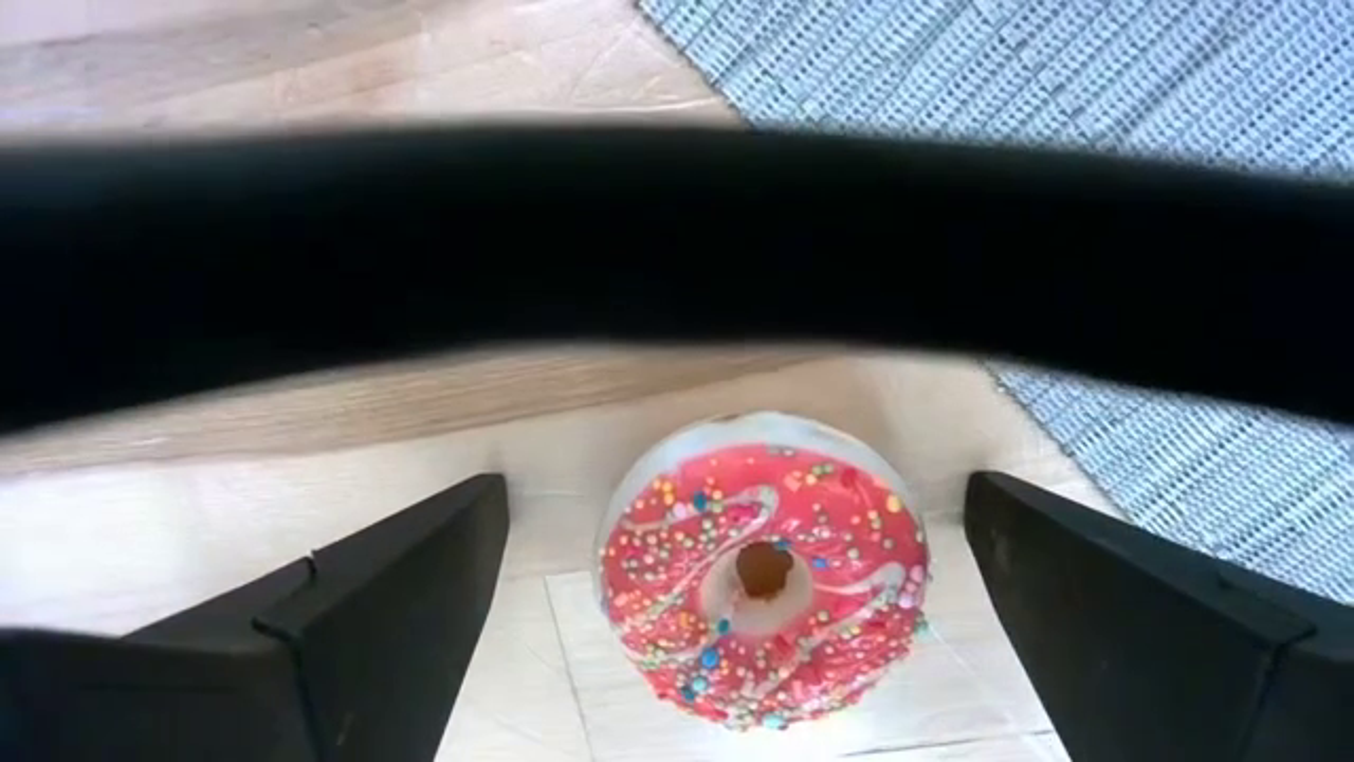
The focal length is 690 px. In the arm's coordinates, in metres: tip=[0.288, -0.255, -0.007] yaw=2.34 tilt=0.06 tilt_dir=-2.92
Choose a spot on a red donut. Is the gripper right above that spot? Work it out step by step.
Red donut: pixel (762, 572)
Spot straight below the gripper: (745, 506)
Error right in the image ≈ 0.002 m
Error up in the image ≈ -0.009 m
Image right, in the arm's axes = (cos(yaw), sin(yaw)) = (cos(2.34), sin(2.34)) = (-0.696, 0.718)
Image up, in the arm's axes = (-sin(yaw), cos(yaw)) = (-0.718, -0.696)
Move = error right × image right + error up × image up = 0.002 × (-0.696, 0.718) + (-0.009) × (-0.718, -0.696) = (0.005, 0.008) m
Goal = tip + move = (0.288, -0.255) + (0.005, 0.008) = (0.293, -0.247) m
Length of the move = √(0.005² + 0.008²) = 0.009 m
Lined up (within 0.02 m)? 0.009 < 0.02, so yes
